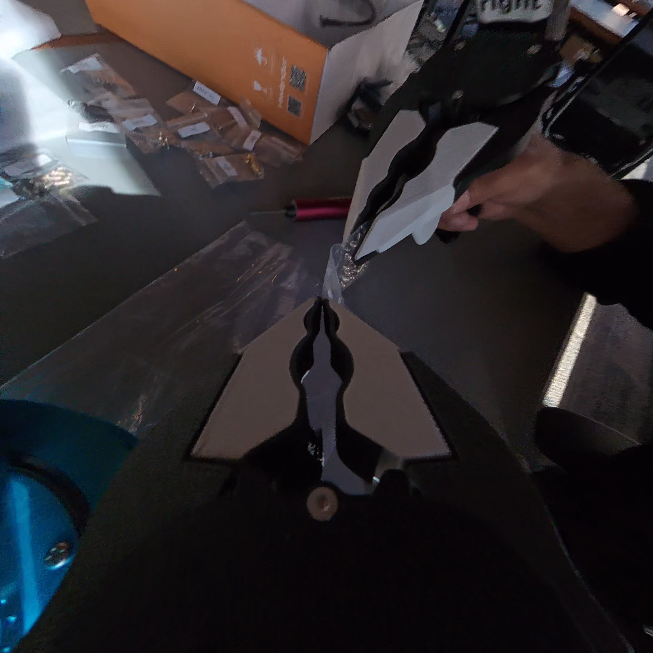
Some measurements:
Pixel (614, 122) and pixel (73, 188): which one is nearer to the camera?
Pixel (73, 188)
Who's farther from the camera here, pixel (533, 180) or pixel (200, 626)?
Pixel (533, 180)
Tell which is farther away: pixel (241, 509) or pixel (263, 251).
Pixel (263, 251)
Would you say pixel (10, 208) lies more than 7.7 centimeters from where the camera is?
Yes
I need the actual distance from pixel (263, 251) to pixel (73, 188), not the on-screen one. Measure in cm.
Around 15.3 centimeters
Estimate, in the real 3D scene, the distance from pixel (241, 509) to pixel (200, 626). Measure in cm.
Around 1.5 centimeters
